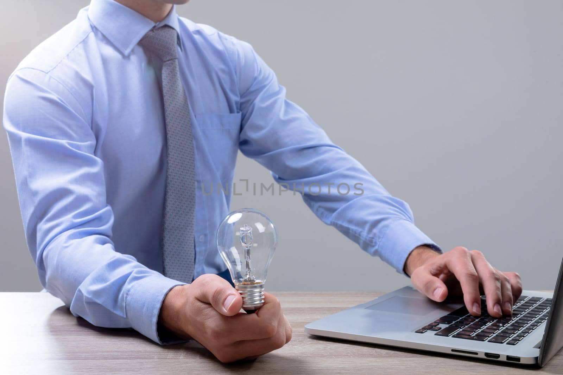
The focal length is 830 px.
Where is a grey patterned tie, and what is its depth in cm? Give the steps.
Location: (175, 161)
Endpoints: (166, 26), (186, 282)
Apparent span = sqrt((186 - 166)**2 + (282 - 26)**2) = 257 px
True span ~ 36.5 cm
Distance from the camera = focal length * true span / apparent span = 830 * 36.5 / 257 = 117.9 cm
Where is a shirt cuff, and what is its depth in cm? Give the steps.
Location: (149, 304)
Endpoints: (145, 335), (153, 273)
Apparent span = sqrt((153 - 145)**2 + (335 - 273)**2) = 63 px
True span ~ 6.7 cm
Distance from the camera = focal length * true span / apparent span = 830 * 6.7 / 63 = 88.3 cm
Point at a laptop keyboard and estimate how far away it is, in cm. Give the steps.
Location: (491, 325)
Endpoints: (417, 333), (548, 315)
Apparent span = sqrt((548 - 417)**2 + (333 - 315)**2) = 132 px
True span ~ 14.3 cm
Distance from the camera = focal length * true span / apparent span = 830 * 14.3 / 132 = 89.9 cm
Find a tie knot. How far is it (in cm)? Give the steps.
Location: (161, 43)
Endpoints: (142, 37), (176, 47)
Apparent span = sqrt((176 - 142)**2 + (47 - 37)**2) = 35 px
True span ~ 5.2 cm
Distance from the camera = focal length * true span / apparent span = 830 * 5.2 / 35 = 123.3 cm
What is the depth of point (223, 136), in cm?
132.9
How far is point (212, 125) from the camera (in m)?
1.306
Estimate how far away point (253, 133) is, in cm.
135.5
